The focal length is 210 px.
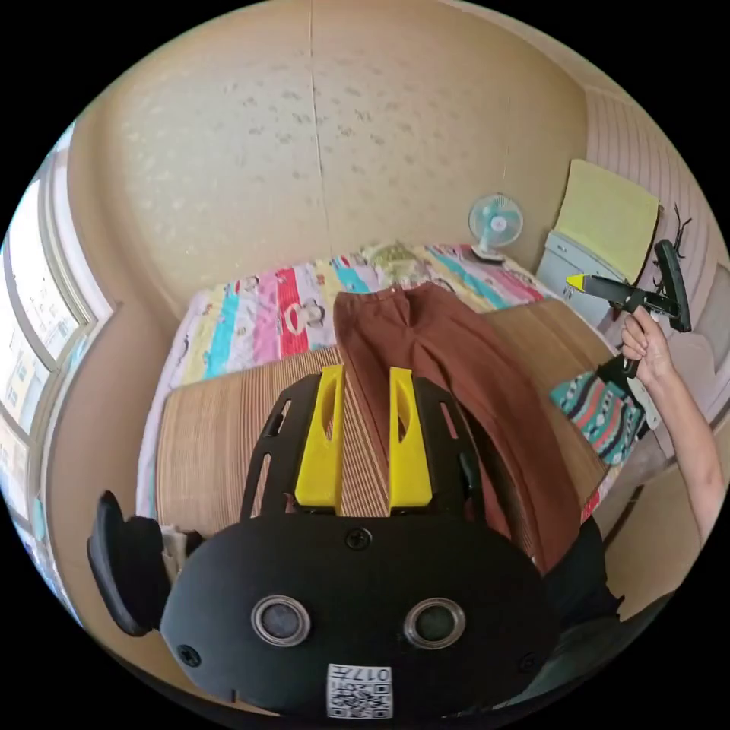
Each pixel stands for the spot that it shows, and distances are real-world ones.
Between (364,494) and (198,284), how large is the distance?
5.000ft

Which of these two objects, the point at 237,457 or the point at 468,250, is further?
the point at 468,250

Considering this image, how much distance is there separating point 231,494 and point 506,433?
74.8cm

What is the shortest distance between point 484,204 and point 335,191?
890 mm

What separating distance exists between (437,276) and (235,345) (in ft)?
3.44

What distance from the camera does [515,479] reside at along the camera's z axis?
1.397 feet

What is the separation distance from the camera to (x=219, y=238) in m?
0.93

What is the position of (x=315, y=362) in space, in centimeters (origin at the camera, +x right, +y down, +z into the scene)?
(-17.5, -3.6, 70.3)

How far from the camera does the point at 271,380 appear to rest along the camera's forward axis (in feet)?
2.17

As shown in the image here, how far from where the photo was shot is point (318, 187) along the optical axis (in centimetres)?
91.8

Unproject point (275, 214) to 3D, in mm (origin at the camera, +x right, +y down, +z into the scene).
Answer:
(-526, -904, 963)

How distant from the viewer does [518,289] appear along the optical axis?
3.220ft

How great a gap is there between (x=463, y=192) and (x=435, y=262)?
24.76 inches

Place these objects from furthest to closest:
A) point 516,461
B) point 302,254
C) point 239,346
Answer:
point 302,254 → point 239,346 → point 516,461

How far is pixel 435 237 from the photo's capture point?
1.30 m

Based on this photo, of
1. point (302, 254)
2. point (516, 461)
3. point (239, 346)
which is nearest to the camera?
point (516, 461)

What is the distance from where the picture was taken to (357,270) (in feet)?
3.66

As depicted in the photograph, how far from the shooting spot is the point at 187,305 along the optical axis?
3.554 feet

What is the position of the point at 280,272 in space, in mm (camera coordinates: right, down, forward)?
(-532, -617, 1173)

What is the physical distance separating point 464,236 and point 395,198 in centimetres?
61.0

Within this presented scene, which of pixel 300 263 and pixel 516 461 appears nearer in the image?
pixel 516 461

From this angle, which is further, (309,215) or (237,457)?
(309,215)

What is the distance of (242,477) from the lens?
1.517 feet
